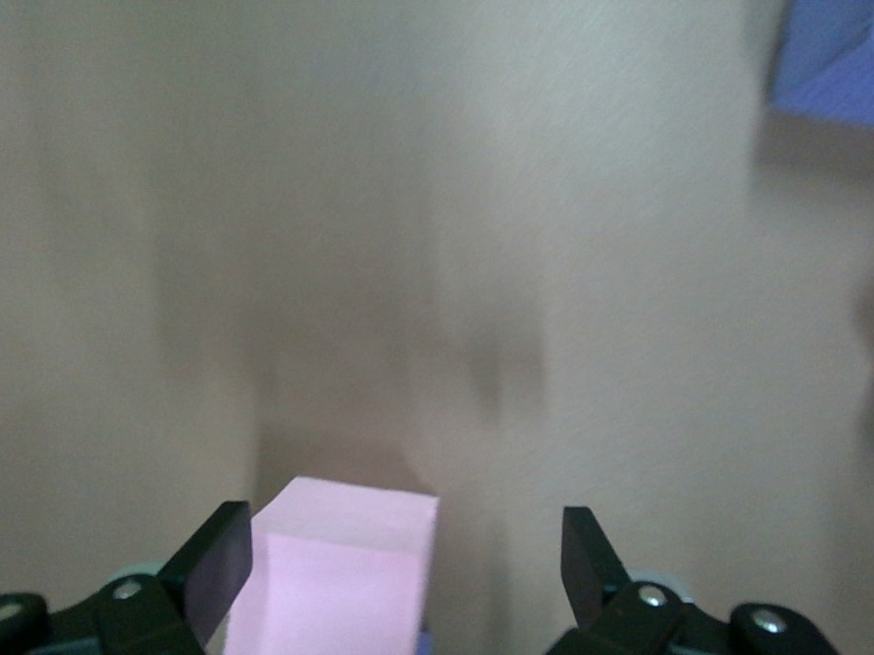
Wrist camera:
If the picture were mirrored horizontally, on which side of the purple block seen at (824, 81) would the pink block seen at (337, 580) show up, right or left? right
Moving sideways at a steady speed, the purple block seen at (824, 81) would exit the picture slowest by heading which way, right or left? left
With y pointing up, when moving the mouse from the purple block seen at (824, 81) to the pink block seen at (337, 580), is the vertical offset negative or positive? negative
